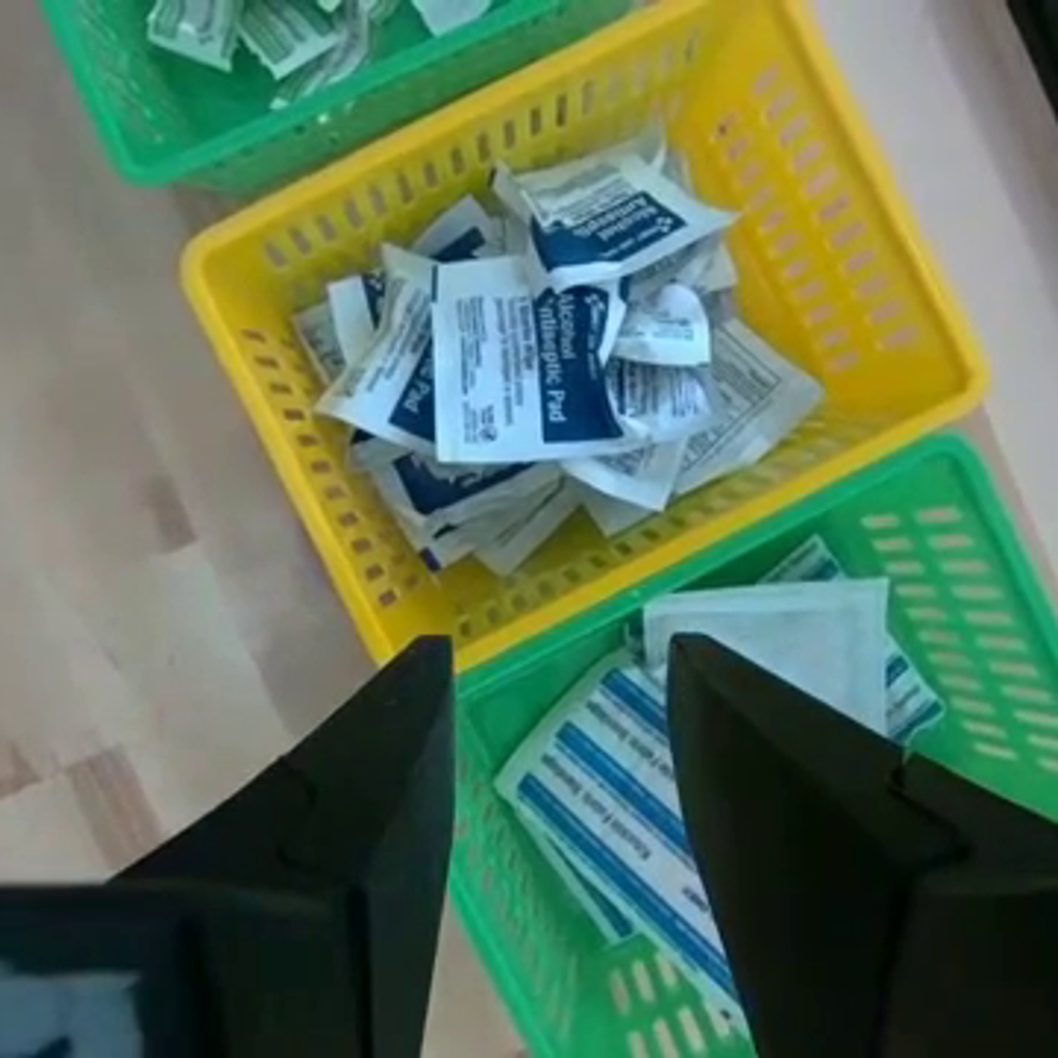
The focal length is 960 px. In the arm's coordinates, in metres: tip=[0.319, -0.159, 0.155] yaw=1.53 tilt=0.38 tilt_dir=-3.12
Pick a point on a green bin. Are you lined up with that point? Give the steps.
Green bin: at (912, 524)
Spot straight below the gripper: (549, 618)
Error right in the image ≈ 0.093 m
Error up in the image ≈ 0.023 m
Image right, in the arm's axes = (cos(yaw), sin(yaw)) = (cos(1.53), sin(1.53)) = (0.041, 0.999)
Image up, in the arm's axes = (-sin(yaw), cos(yaw)) = (-0.999, 0.041)
Move = error right × image right + error up × image up = 0.093 × (0.041, 0.999) + 0.023 × (-0.999, 0.041) = (-0.019, 0.094) m
Goal = tip + move = (0.319, -0.159) + (-0.019, 0.094) = (0.300, -0.065) m
Length of the move = √((-0.019)² + 0.094²) = 0.096 m
Lined up (within 0.02 m)? 0.096 ≥ 0.02, so no
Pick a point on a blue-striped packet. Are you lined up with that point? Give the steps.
Blue-striped packet: at (918, 706)
Spot straight below the gripper: (549, 618)
Error right in the image ≈ 0.105 m
Error up in the image ≈ -0.028 m
Image right, in the arm's axes = (cos(yaw), sin(yaw)) = (cos(1.53), sin(1.53)) = (0.041, 0.999)
Image up, in the arm's axes = (-sin(yaw), cos(yaw)) = (-0.999, 0.041)
Move = error right × image right + error up × image up = 0.105 × (0.041, 0.999) + (-0.028) × (-0.999, 0.041) = (0.032, 0.104) m
Goal = tip + move = (0.319, -0.159) + (0.032, 0.104) = (0.351, -0.055) m
Length of the move = √(0.032² + 0.104²) = 0.109 m
Lined up (within 0.02 m)? 0.109 ≥ 0.02, so no
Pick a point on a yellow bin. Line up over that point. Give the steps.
Yellow bin: at (715, 69)
Spot straight below the gripper: (549, 618)
Error right in the image ≈ 0.040 m
Error up in the image ≈ 0.136 m
Image right, in the arm's axes = (cos(yaw), sin(yaw)) = (cos(1.53), sin(1.53)) = (0.041, 0.999)
Image up, in the arm's axes = (-sin(yaw), cos(yaw)) = (-0.999, 0.041)
Move = error right × image right + error up × image up = 0.040 × (0.041, 0.999) + 0.136 × (-0.999, 0.041) = (-0.134, 0.046) m
Goal = tip + move = (0.319, -0.159) + (-0.134, 0.046) = (0.185, -0.113) m
Length of the move = √((-0.134)² + 0.046²) = 0.142 m
Already lined up (within 0.02 m)? 0.142 ≥ 0.02, so no
